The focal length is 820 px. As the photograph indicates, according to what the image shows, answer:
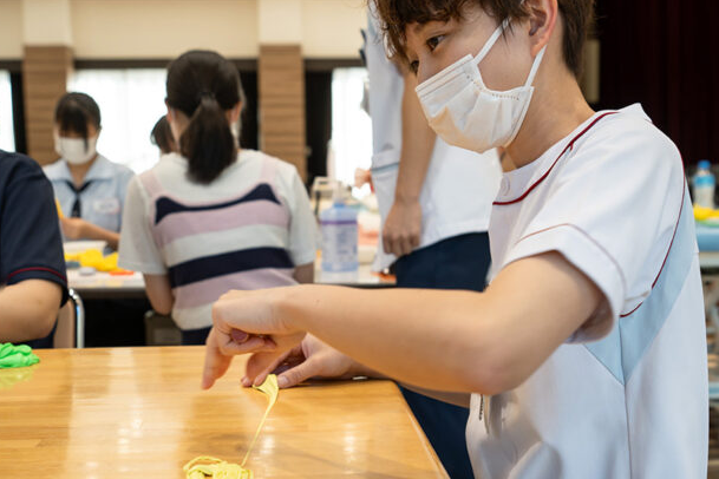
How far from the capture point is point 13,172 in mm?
1587

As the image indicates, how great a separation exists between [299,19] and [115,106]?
2.46 metres

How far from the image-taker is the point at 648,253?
0.74 meters

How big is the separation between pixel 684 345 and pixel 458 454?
3.16ft

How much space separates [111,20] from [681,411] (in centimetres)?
975

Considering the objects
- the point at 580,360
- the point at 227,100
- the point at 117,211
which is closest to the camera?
the point at 580,360

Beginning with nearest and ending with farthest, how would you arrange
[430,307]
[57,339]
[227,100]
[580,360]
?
1. [430,307]
2. [580,360]
3. [57,339]
4. [227,100]

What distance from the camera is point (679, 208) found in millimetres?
792

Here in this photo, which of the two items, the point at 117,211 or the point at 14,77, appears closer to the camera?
the point at 117,211

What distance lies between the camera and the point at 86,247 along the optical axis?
3.13 meters

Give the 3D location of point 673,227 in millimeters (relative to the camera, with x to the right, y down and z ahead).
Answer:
(289, -11, 776)

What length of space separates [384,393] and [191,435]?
0.91ft

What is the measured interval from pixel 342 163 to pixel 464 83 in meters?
9.24

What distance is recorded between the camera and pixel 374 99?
2.00 metres

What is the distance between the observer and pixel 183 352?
1303 millimetres

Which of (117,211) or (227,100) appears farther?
(117,211)

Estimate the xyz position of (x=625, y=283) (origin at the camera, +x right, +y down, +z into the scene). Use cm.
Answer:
(22, 4, 70)

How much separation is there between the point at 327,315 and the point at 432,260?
1188mm

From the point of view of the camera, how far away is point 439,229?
1.89 meters

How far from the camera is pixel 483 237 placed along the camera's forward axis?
6.21ft

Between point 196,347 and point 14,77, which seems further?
point 14,77

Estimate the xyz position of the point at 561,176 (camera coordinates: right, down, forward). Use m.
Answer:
(0.19, -0.06, 0.80)

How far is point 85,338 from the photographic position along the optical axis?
312cm
